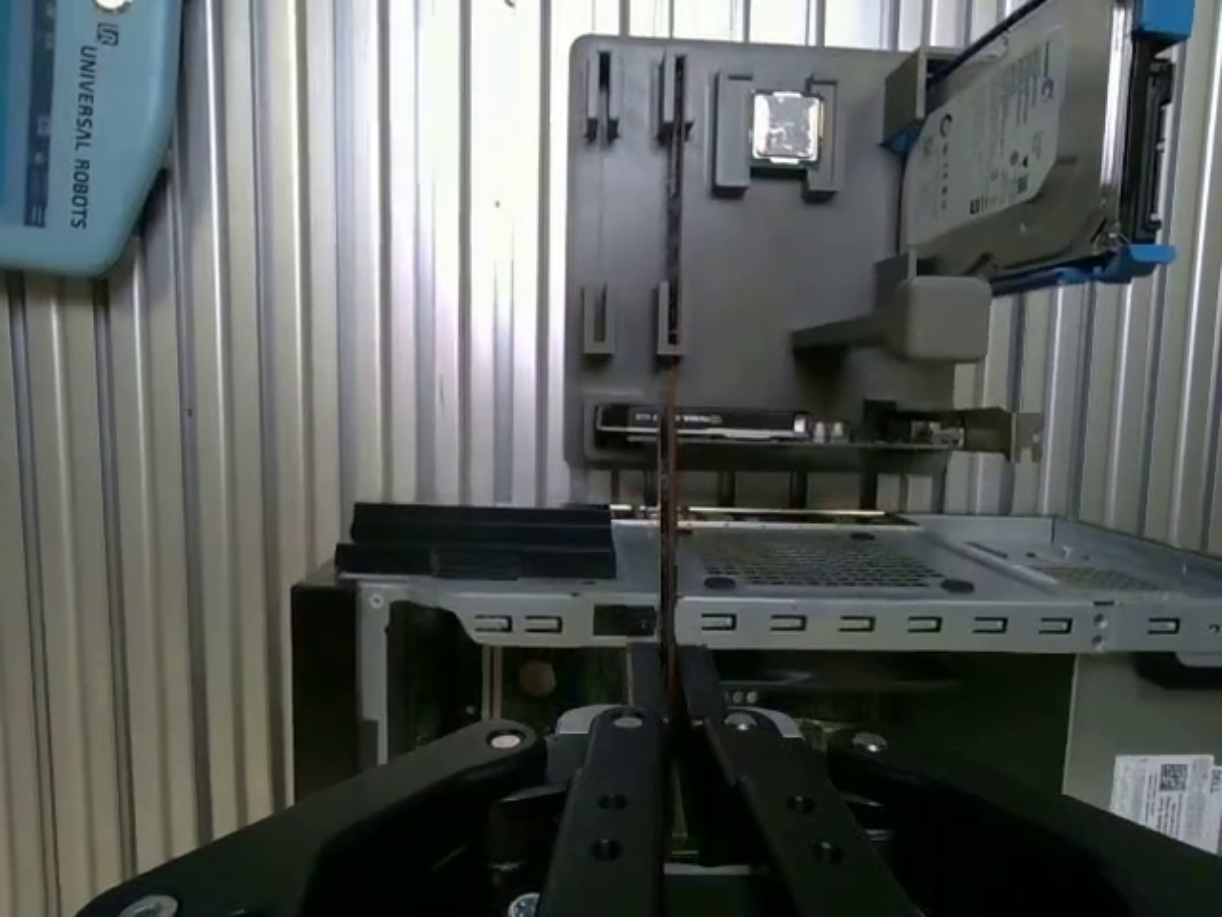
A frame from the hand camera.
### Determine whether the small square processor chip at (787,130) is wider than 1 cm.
yes

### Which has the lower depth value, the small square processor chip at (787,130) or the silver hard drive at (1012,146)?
silver hard drive

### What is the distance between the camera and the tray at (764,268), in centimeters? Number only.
38.3

